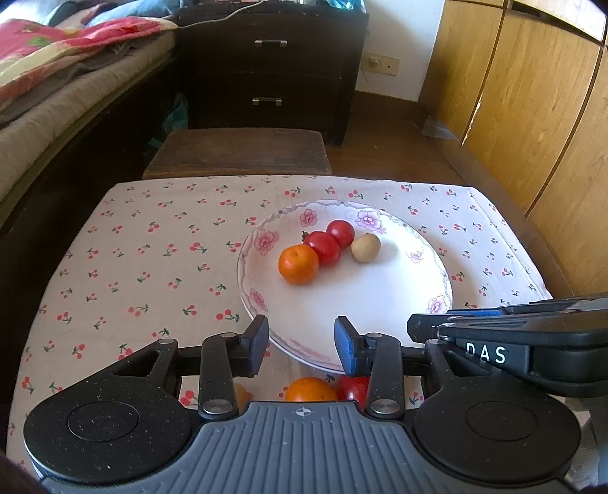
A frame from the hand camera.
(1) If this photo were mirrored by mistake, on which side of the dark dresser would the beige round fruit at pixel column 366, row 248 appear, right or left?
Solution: left
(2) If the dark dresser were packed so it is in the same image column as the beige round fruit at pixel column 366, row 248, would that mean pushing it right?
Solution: yes
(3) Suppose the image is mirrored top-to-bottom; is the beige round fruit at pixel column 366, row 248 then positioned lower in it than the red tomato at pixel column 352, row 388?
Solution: yes
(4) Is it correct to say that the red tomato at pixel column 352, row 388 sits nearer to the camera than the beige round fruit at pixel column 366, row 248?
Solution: yes
